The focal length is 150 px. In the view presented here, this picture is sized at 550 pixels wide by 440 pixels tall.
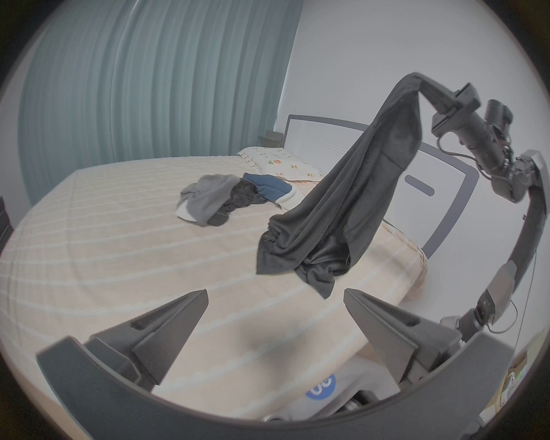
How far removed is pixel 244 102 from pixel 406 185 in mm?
1582

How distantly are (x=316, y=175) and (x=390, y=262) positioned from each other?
0.710 metres

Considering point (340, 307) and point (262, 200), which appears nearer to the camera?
point (340, 307)

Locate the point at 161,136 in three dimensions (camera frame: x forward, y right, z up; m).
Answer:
(1.071, -1.056, 0.779)

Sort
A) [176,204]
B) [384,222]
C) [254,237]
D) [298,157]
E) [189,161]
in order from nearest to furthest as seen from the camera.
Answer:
[254,237] → [176,204] → [384,222] → [189,161] → [298,157]

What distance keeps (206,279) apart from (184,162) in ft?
3.085

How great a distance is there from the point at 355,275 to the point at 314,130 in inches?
41.65

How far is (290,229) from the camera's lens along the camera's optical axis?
343mm

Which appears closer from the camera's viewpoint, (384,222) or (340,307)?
(340,307)

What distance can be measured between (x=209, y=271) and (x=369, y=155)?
38.6 cm

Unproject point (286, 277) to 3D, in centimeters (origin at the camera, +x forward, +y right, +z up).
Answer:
(34.1, 2.9, -13.8)

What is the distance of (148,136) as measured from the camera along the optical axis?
100.3cm

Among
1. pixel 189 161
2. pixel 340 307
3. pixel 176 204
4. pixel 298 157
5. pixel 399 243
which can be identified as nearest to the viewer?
pixel 340 307

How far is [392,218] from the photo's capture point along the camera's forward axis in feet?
2.066

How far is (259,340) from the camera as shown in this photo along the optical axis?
8.40 inches

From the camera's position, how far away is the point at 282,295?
0.297 metres

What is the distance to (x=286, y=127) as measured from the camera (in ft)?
4.323

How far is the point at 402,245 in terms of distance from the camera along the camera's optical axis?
1.787 ft

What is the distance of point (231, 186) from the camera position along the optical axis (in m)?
0.485

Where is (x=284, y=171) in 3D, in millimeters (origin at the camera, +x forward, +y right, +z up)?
(872, 60, 291)

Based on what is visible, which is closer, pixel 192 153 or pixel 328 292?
pixel 328 292

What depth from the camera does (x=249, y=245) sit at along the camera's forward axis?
15.95 inches

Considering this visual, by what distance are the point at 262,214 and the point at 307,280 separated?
299 mm
